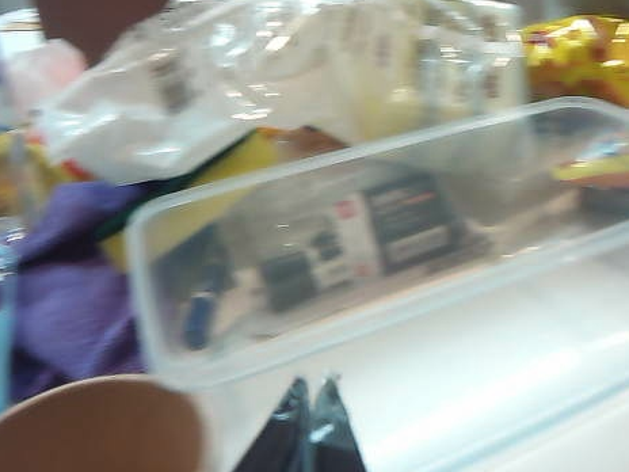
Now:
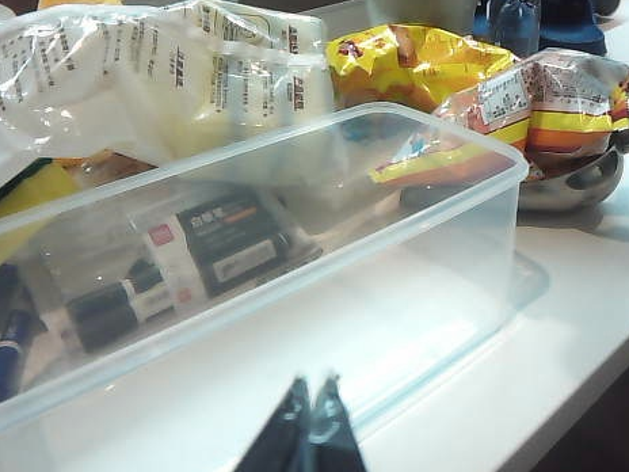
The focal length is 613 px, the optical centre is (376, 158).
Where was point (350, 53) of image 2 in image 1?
[538, 44]
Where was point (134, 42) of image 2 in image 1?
[347, 23]
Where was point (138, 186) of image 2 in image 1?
[335, 163]
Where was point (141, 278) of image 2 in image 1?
[324, 249]
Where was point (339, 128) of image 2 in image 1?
[529, 120]
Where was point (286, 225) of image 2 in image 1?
[459, 214]
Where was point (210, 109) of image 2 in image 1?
[407, 92]
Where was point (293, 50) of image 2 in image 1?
[488, 38]
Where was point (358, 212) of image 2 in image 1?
[534, 209]
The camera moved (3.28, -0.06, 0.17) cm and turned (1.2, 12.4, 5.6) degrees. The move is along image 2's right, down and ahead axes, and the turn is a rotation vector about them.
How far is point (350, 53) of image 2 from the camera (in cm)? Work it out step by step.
Match in image 1: (538, 44)
Lens distortion: small
Corrected for the turn = (538, 44) rotated by (-1.2, -12.4, -5.6) degrees = (391, 52)
Parallax in x = 391 - 350 = 41 px
Pixels from centre = 391 - 376 = 15 px
Depth = (focal length * move right - pixels from centre * move ahead) / parallax = (613 * 3.28 - 15 * 0.17) / 41 = (2010.64 - 2.55) / 41 = 2008.09 / 41 = 49.0 cm
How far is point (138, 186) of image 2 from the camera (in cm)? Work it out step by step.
Match in image 1: (335, 163)
Lens distortion: small
Corrected for the turn = (335, 163) rotated by (-1.2, -12.4, -5.6) degrees = (199, 187)
Parallax in x = 199 - 138 = 61 px
Pixels from centre = 199 - 376 = -177 px
Depth = (focal length * move right - pixels from centre * move ahead) / parallax = (613 * 3.28 - (-177) * 0.17) / 61 = (2010.64 - (-30.09)) / 61 = 2040.73 / 61 = 33.5 cm
